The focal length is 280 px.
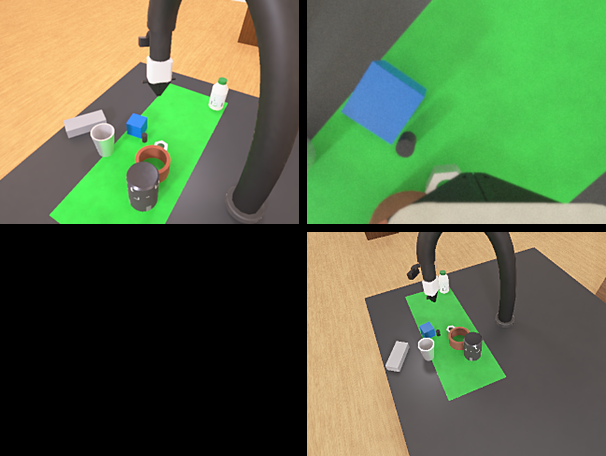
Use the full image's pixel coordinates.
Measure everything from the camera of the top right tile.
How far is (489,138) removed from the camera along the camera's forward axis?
0.951 feet

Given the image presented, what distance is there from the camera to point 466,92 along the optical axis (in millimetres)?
278

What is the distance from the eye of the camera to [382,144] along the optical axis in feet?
0.928

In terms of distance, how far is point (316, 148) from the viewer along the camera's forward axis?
27.9cm

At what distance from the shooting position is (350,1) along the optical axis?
25.3 cm

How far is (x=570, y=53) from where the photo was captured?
0.913ft

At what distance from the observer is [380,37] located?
26.2 centimetres

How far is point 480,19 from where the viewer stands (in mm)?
265

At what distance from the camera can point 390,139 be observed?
230mm
